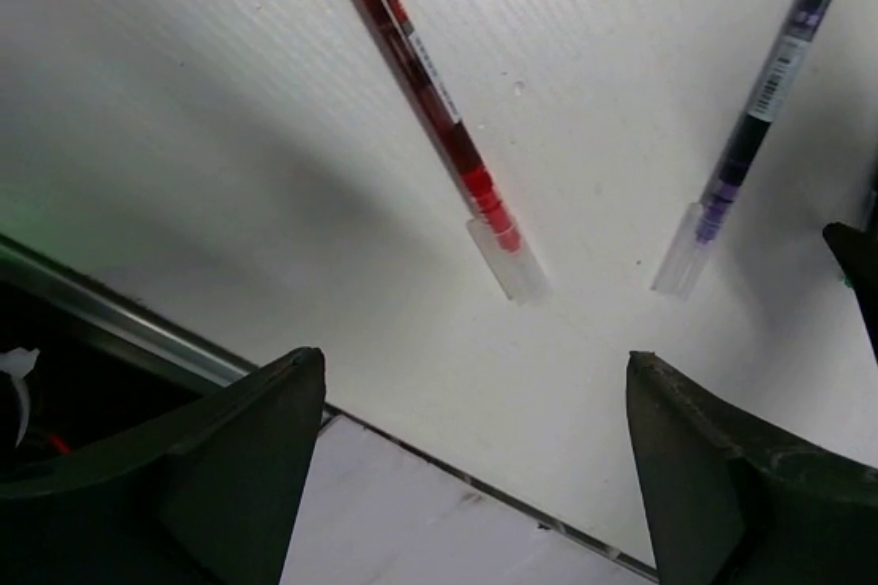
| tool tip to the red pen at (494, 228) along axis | 7.4 centimeters |
